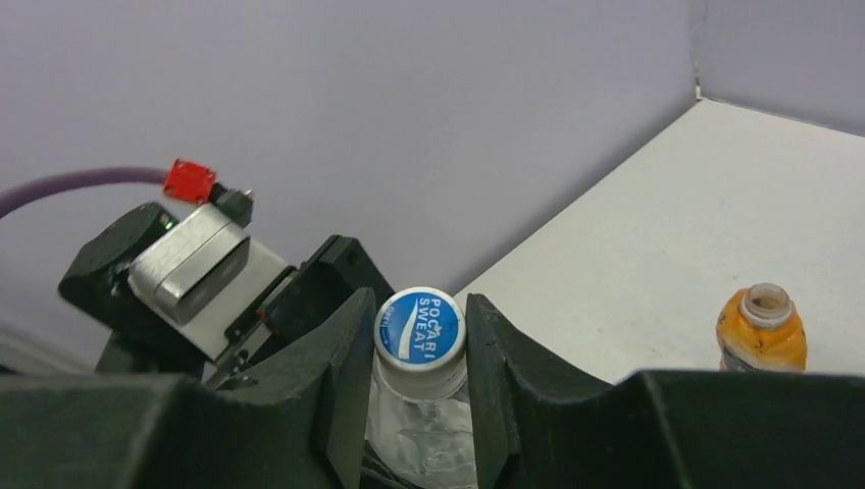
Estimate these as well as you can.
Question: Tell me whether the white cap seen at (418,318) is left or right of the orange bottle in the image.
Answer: Left

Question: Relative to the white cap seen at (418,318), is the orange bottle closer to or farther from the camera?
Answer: Farther

